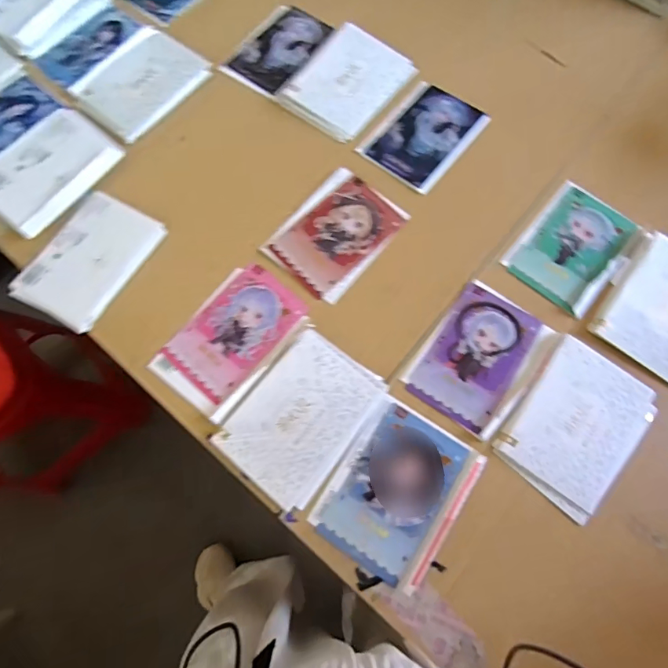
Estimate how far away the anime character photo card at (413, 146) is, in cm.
71.0
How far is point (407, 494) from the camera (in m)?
0.540
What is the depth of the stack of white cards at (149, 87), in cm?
74.8
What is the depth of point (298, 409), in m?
0.552
